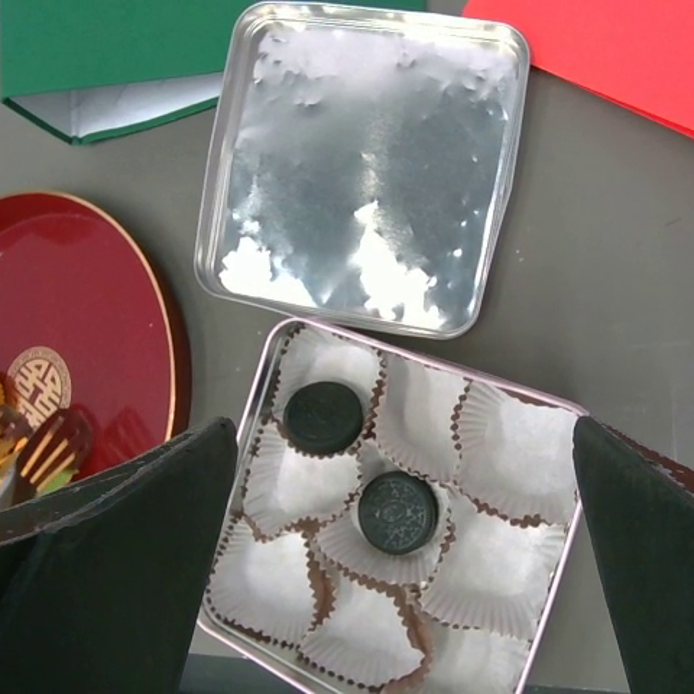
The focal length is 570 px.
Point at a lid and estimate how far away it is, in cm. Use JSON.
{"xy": [367, 166], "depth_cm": 34.1}
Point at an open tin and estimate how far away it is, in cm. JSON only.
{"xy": [498, 571], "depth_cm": 30.2}
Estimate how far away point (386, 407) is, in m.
0.311
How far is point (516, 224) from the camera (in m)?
0.330
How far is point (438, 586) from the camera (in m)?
0.295
